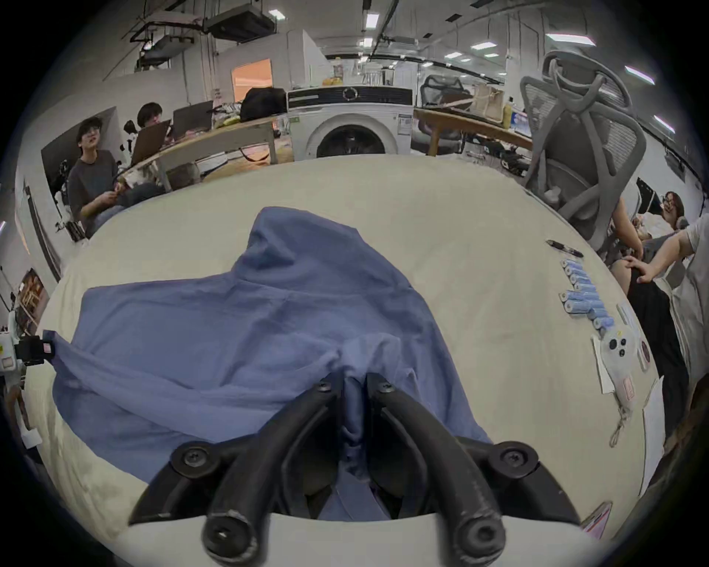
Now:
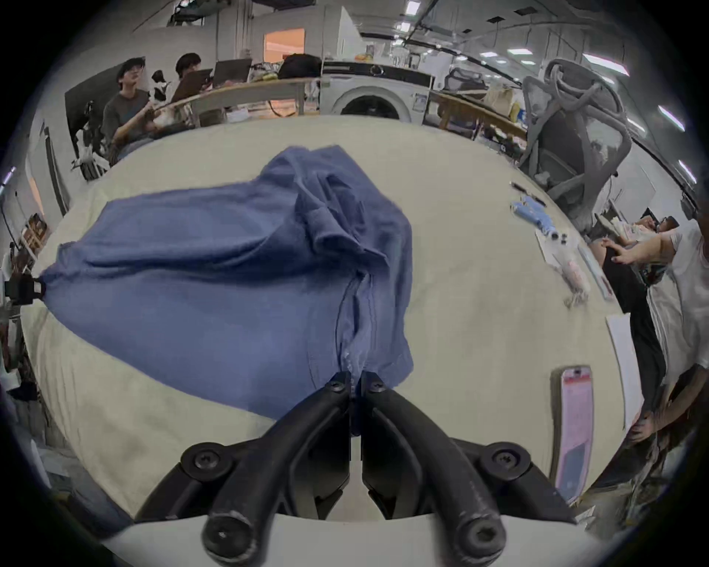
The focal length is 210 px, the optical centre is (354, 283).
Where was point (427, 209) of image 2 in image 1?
[479, 403]
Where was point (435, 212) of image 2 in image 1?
[491, 403]
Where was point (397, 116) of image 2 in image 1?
[381, 145]
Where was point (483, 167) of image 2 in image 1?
[512, 219]
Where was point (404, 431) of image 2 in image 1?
on the gripper
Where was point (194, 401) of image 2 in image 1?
out of view
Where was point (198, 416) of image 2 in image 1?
out of view
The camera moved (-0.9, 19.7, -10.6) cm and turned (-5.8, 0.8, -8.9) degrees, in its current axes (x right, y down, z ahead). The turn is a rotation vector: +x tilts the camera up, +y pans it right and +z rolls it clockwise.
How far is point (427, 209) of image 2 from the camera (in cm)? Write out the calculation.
Same point in image 1: (479, 403)
Lens distortion: too large to triangulate
Depth ≈ 25.4 cm
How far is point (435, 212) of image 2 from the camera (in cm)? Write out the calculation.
Same point in image 1: (491, 403)
Lens distortion: too large to triangulate
Depth ≈ 25.2 cm
